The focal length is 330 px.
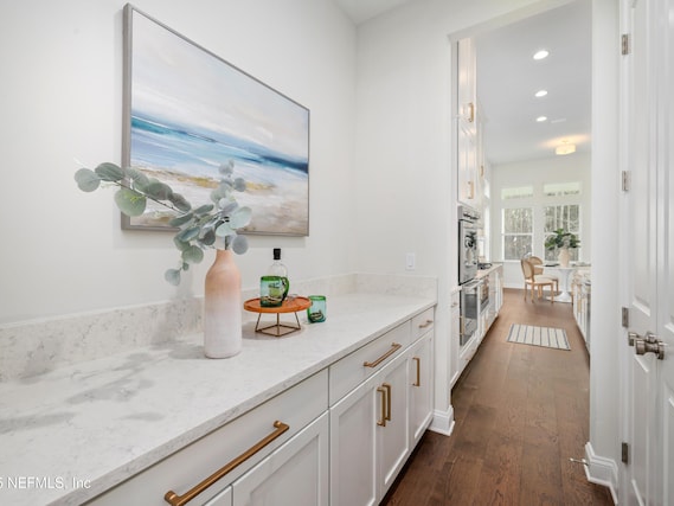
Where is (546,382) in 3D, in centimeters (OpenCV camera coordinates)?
(174, 107, 276)

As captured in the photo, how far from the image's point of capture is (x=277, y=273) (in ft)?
4.79

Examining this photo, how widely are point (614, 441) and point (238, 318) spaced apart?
190cm

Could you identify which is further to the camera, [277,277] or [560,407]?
[560,407]

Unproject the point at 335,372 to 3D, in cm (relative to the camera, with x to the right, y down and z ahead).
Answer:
(0, 39, 108)

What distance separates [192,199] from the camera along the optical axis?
1279 millimetres

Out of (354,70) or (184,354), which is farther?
(354,70)

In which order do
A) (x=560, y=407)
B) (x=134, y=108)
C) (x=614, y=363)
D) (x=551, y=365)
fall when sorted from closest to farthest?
(x=134, y=108) < (x=614, y=363) < (x=560, y=407) < (x=551, y=365)

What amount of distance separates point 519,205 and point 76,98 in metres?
8.72

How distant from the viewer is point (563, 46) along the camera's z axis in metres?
3.21

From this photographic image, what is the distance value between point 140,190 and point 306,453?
85 centimetres

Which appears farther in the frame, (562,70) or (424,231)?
(562,70)

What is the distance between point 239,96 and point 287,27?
2.01ft

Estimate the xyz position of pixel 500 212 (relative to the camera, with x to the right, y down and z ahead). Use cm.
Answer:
(406, -100, 826)

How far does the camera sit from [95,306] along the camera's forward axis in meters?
1.03

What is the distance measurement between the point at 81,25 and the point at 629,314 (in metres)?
2.23

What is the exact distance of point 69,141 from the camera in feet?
3.22

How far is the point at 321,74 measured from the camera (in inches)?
79.9

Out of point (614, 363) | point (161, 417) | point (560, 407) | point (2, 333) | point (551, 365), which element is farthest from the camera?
point (551, 365)

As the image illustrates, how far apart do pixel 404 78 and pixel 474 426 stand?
7.46ft

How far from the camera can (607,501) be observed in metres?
1.53

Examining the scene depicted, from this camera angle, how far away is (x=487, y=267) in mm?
4242

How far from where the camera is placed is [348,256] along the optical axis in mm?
2285
